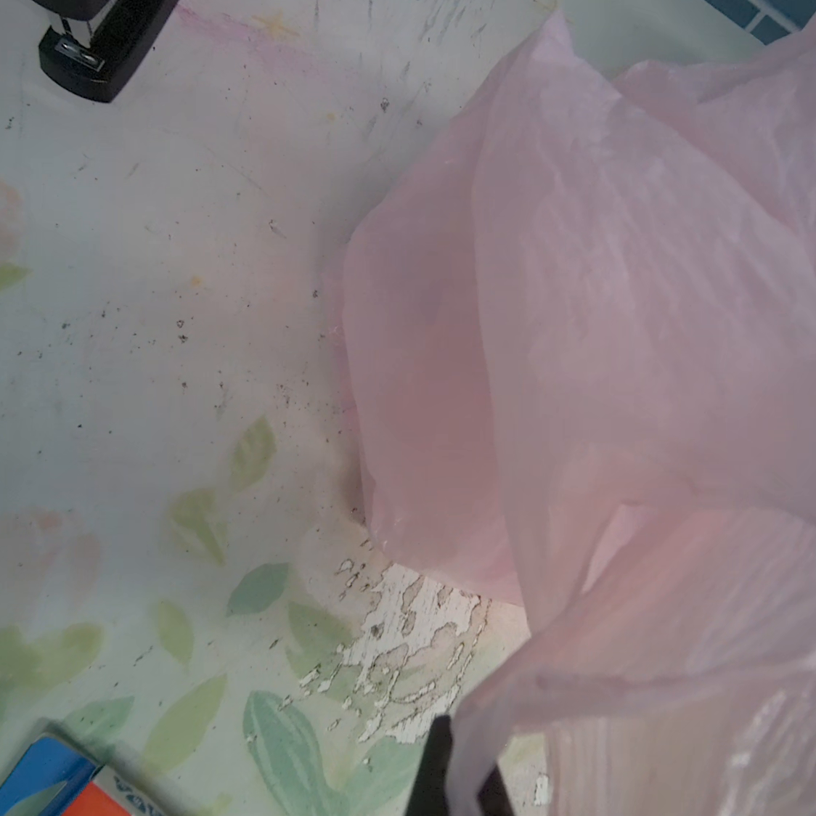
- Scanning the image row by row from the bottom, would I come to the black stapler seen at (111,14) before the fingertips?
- No
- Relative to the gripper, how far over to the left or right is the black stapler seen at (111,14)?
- Left by 14.8 cm
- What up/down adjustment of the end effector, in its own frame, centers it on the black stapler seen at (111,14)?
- Up by 15.3 cm
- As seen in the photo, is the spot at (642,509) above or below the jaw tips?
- Above
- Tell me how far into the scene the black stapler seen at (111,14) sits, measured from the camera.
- 21.8 cm
